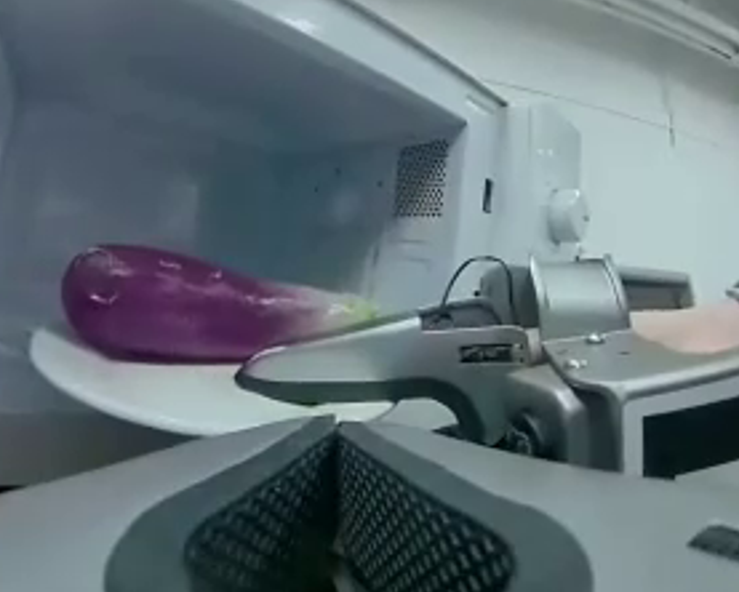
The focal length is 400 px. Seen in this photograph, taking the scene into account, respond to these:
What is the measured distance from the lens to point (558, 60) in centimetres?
223.5

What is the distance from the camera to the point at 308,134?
13.14 inches

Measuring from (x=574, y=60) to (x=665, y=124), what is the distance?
33.25 inches

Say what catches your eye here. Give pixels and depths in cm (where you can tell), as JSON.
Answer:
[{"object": "purple eggplant", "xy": [172, 308], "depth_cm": 14.3}, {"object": "white plate", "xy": [118, 382]}]

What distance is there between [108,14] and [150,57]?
0.195ft

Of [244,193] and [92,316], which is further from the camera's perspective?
[244,193]

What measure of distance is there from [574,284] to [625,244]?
273.6cm

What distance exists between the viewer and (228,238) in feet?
1.339

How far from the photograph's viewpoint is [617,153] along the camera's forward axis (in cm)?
231.5

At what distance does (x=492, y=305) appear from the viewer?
0.158 m

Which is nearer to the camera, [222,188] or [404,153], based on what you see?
[404,153]

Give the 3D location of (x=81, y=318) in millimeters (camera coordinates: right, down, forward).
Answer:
(-110, 13, 136)

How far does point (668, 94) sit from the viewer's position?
2.367 m

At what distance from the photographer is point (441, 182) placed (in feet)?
0.857

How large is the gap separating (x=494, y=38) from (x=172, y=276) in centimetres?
273.9

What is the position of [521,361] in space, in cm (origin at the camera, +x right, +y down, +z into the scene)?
(5.1, 2.3, 13.4)

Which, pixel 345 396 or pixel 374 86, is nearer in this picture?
pixel 345 396

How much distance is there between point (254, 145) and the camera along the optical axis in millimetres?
384
